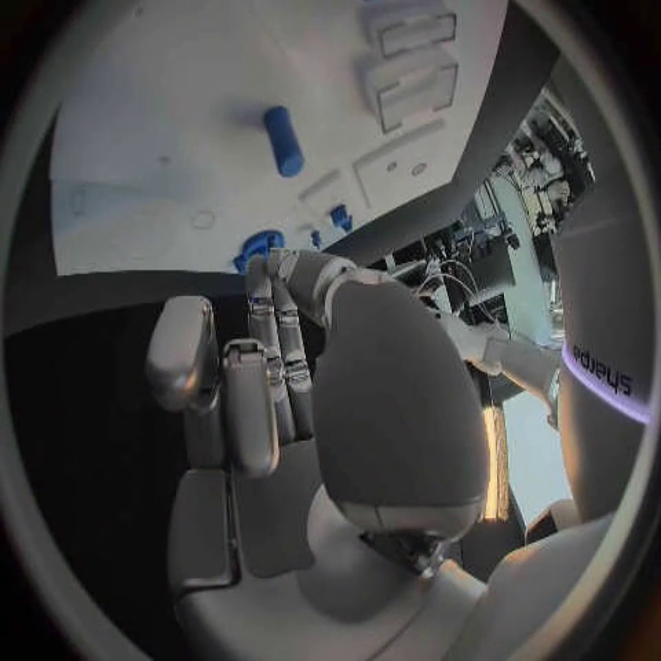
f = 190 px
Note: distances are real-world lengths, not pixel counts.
Between the spot at pixel (255, 229) and the spot at pixel (353, 187), the distance is 0.130 meters.
Of the spot at pixel (353, 187) and the spot at pixel (249, 167), the camera is farther from the spot at pixel (353, 187).
The camera depth at the spot at pixel (445, 258) is 0.701 meters.
Between the spot at pixel (244, 244) and the spot at pixel (214, 238), the one that comes first in depth is the spot at pixel (214, 238).
From the look of it, the spot at pixel (200, 266) is 0.220 meters from the camera.
The image puts the spot at pixel (255, 229) at a depth of 0.211 meters.
distance from the spot at pixel (200, 266) to the spot at pixel (249, 167) is roughly 0.152 meters
